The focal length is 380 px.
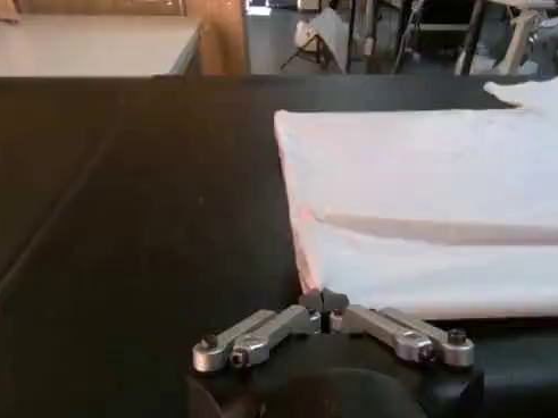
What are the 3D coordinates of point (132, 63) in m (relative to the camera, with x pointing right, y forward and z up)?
(-0.283, 0.745, 0.283)

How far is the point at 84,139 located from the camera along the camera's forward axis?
475mm

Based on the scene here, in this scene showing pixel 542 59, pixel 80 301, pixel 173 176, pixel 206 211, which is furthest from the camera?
pixel 542 59

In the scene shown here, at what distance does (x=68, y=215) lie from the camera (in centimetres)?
35.4

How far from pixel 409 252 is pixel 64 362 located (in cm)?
24.0

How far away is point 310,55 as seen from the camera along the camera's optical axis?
140.81 inches

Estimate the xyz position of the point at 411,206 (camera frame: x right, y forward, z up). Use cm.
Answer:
(12.5, 34.5, 0.3)

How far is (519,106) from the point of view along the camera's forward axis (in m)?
0.55

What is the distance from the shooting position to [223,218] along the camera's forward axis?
0.35 m

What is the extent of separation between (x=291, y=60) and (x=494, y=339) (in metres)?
3.66

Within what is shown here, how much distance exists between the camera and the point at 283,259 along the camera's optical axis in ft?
0.99

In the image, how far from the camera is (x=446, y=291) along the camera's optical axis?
240mm

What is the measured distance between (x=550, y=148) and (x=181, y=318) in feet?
1.54

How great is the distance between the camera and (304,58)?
3.58 m

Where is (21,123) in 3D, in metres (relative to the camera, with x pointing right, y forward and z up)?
(-0.338, 0.513, 0.113)

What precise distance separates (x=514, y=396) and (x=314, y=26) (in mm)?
3365

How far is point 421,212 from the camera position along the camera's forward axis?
33.5 cm

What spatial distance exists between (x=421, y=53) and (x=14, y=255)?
4276mm

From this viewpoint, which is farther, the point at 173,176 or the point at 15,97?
the point at 15,97

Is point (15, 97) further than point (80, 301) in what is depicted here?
Yes

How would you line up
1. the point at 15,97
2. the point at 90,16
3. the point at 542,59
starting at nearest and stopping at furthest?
the point at 15,97, the point at 90,16, the point at 542,59

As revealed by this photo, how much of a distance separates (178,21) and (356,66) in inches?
100.31
